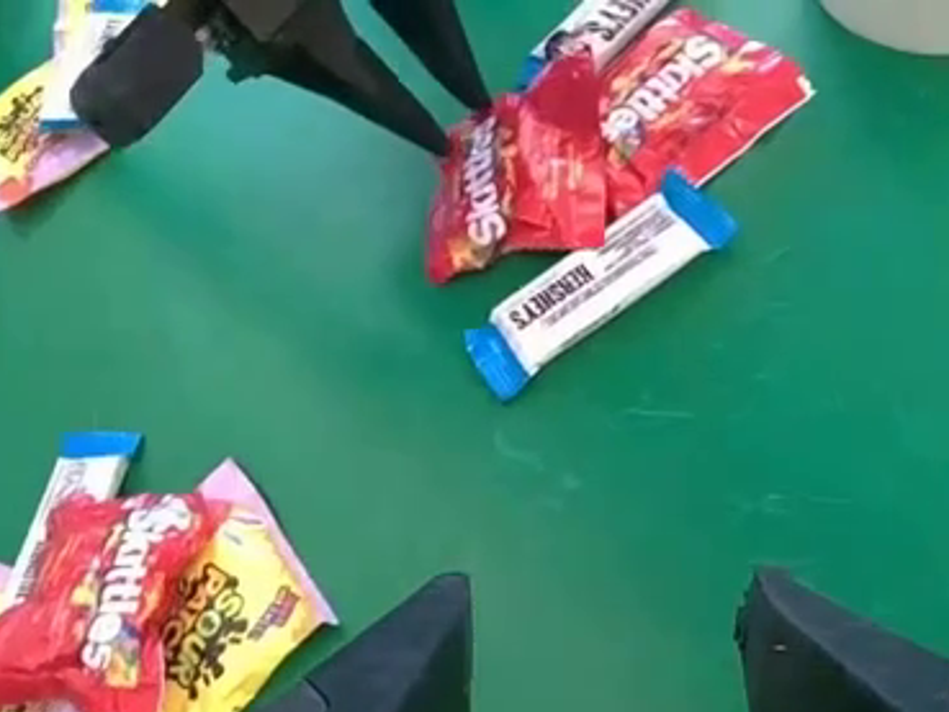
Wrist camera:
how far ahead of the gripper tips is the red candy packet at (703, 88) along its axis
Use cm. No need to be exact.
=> 23
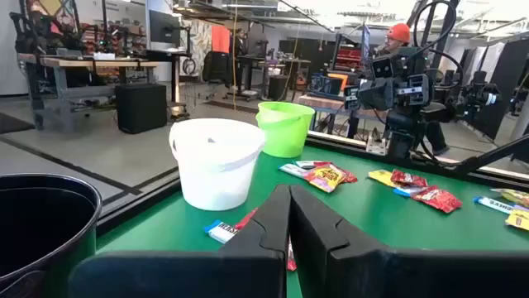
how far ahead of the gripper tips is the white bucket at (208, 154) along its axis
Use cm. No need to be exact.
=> 25
